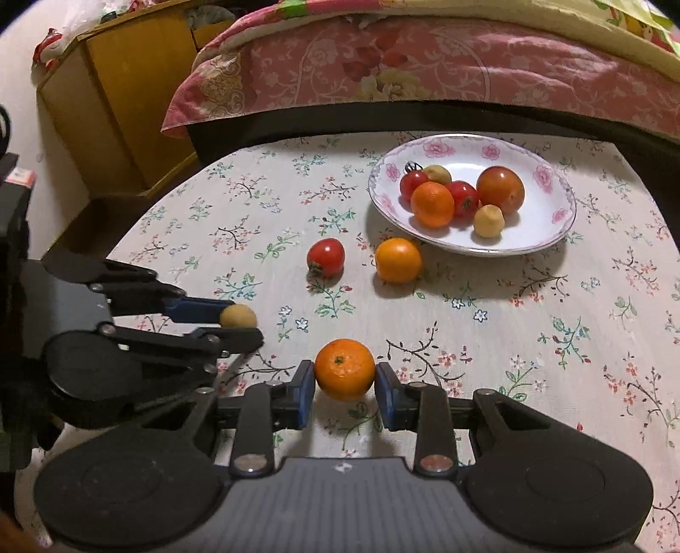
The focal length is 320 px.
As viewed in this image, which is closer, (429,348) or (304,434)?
(304,434)

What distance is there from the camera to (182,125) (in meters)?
0.409

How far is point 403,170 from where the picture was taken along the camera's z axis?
0.945ft

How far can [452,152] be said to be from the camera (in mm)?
296

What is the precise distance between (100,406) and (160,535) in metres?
0.090

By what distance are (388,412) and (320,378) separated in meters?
0.044

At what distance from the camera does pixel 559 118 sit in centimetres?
26.1

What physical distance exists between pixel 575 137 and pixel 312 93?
1.105 feet

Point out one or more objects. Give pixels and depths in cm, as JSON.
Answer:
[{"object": "pink flowered quilt", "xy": [425, 64], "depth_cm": 28.5}, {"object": "yellow wooden cabinet", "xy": [115, 94], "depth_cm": 51.3}, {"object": "low table", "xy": [553, 340], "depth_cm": 17.4}]

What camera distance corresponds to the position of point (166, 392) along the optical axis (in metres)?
0.118

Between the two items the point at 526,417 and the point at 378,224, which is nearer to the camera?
the point at 526,417

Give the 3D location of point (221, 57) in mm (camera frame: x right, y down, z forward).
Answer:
(-185, -364, 356)

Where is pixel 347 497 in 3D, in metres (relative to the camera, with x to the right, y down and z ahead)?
(0.001, 0.036, 0.048)

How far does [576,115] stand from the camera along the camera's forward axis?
9.77 inches

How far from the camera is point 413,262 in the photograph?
8.20 inches

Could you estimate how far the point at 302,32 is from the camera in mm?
307

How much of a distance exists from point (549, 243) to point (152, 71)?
955 millimetres

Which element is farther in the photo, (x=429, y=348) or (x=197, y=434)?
(x=429, y=348)
